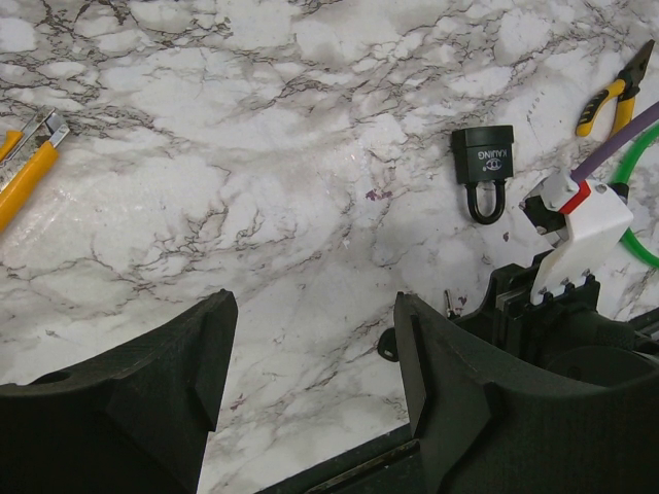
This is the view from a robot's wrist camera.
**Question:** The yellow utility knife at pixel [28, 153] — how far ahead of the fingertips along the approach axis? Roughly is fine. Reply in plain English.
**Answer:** Still 12 cm.

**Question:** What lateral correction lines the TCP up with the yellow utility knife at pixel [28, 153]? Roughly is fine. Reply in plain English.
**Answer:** Maybe 18 cm to the left.

